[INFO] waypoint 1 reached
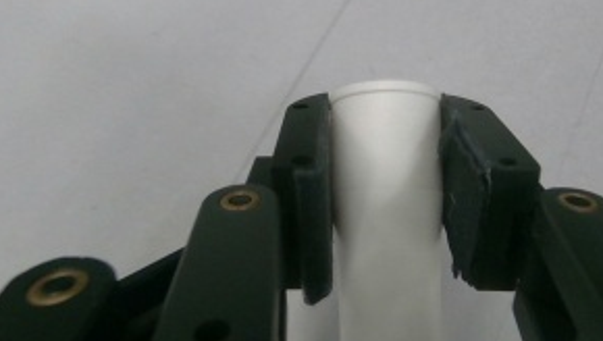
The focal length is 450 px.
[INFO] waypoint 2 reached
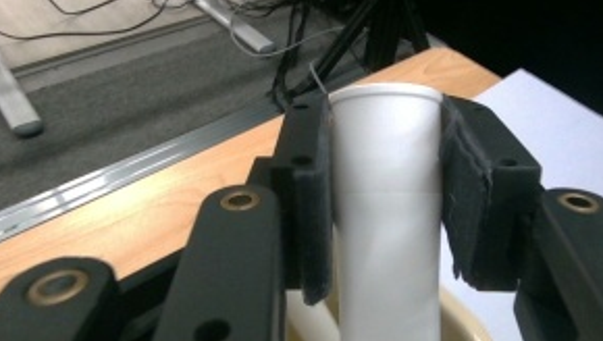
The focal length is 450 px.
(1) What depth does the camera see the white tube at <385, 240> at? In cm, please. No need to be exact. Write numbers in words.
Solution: Nine centimetres
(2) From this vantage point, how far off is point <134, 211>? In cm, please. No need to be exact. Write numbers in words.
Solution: Thirty-two centimetres
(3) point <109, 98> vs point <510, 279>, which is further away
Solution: Point <109, 98>
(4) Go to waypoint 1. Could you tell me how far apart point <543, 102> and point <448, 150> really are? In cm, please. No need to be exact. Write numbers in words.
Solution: Seven centimetres
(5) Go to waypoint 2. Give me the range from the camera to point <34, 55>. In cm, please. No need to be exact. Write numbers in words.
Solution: One hundred forty-eight centimetres
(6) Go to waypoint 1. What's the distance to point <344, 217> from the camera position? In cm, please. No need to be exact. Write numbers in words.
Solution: Ten centimetres
